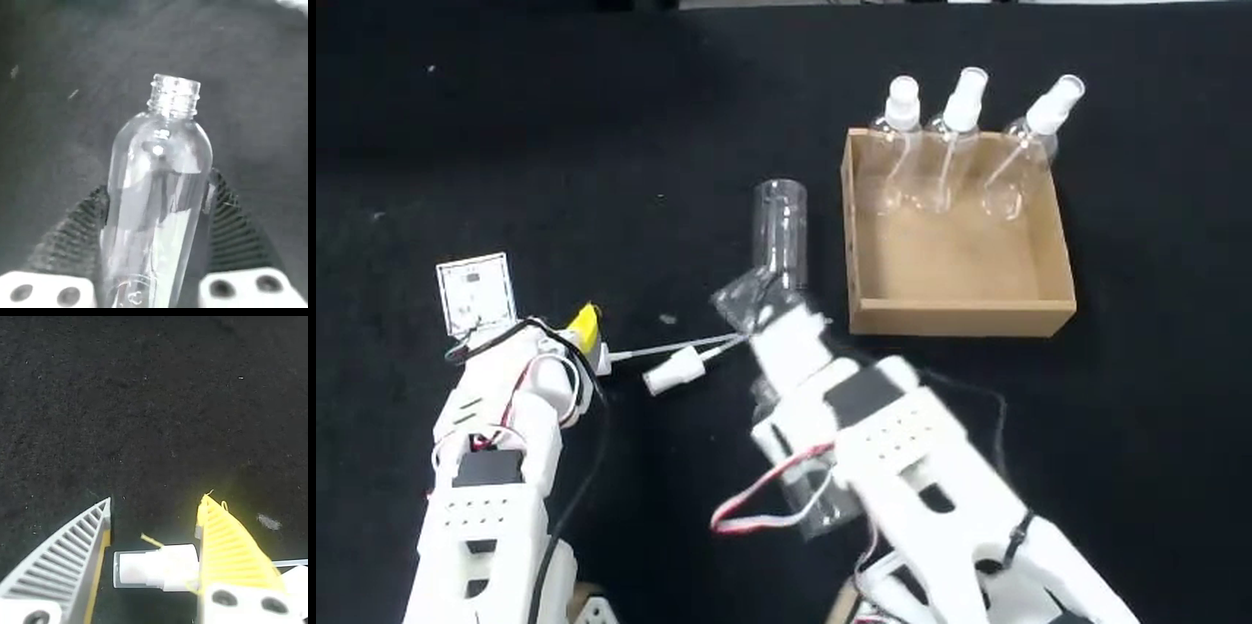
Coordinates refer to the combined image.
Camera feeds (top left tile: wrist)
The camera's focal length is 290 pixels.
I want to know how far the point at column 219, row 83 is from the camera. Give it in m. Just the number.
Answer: 0.126
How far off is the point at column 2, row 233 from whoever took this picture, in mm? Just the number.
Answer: 159
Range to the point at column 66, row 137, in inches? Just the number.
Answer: 5.5
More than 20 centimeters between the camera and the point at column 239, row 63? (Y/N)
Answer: N.
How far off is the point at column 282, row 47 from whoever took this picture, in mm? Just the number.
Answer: 119
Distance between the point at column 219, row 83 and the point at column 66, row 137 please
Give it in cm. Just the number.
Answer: 7.4
